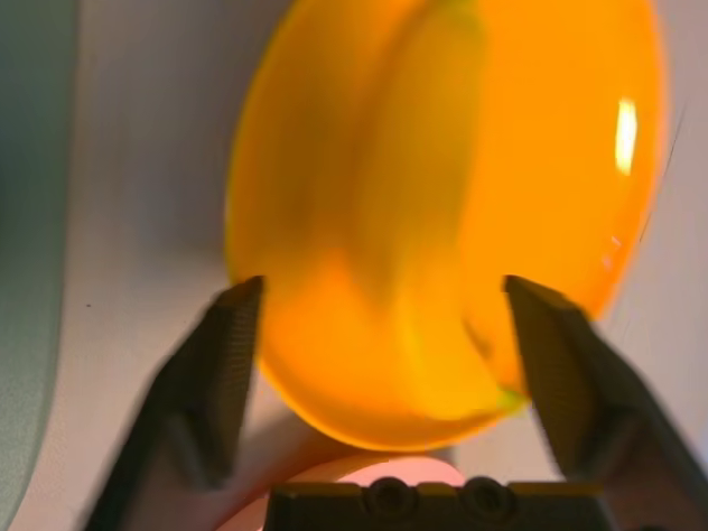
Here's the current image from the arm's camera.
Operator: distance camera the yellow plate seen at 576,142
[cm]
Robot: 19.8 centimeters
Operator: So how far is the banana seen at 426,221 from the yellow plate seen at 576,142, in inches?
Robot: 3.5 inches
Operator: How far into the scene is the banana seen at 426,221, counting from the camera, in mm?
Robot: 165 millimeters
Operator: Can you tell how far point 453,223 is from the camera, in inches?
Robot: 6.8 inches
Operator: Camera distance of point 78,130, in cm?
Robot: 10.3 centimeters
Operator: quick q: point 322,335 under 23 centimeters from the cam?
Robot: yep
